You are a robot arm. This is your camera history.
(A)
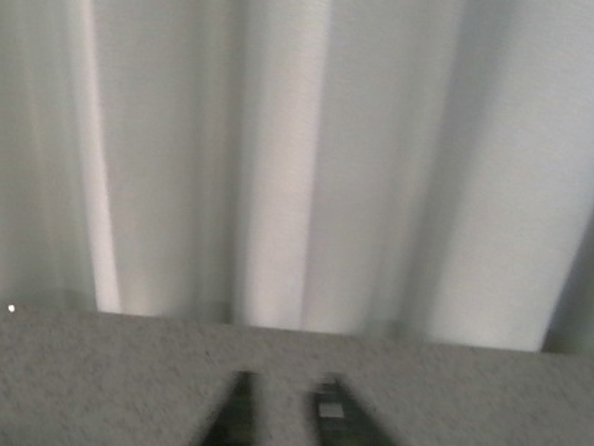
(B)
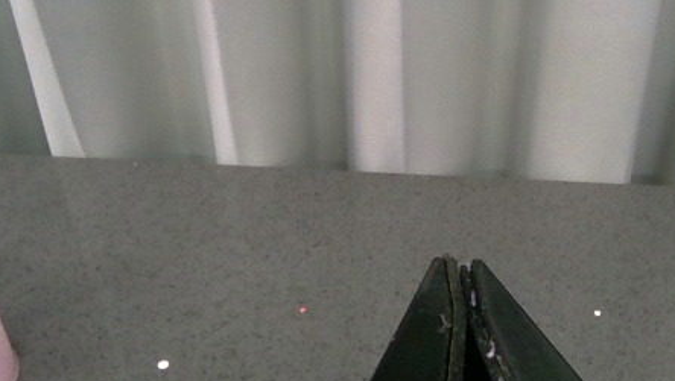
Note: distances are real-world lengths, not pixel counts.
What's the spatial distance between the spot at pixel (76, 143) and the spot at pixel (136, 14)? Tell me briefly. About 13.9 cm apart.
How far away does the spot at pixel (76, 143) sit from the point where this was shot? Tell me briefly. About 67.3 cm.
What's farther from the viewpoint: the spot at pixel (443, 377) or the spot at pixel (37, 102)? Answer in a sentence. The more distant is the spot at pixel (37, 102).
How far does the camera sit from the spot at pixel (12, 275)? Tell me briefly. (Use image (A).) Looks like 57.5 cm.
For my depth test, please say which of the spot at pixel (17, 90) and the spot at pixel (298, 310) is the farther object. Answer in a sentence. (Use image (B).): That's the spot at pixel (17, 90).
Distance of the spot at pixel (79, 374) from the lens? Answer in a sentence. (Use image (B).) The depth is 45.4 cm.
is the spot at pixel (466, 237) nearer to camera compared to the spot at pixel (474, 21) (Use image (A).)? No.
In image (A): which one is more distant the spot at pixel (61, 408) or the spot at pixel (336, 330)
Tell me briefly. The spot at pixel (336, 330), I'd say.
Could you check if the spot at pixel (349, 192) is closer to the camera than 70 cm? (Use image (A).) Yes.
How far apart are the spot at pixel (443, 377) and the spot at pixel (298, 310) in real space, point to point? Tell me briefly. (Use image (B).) Somewhere around 41.9 cm.
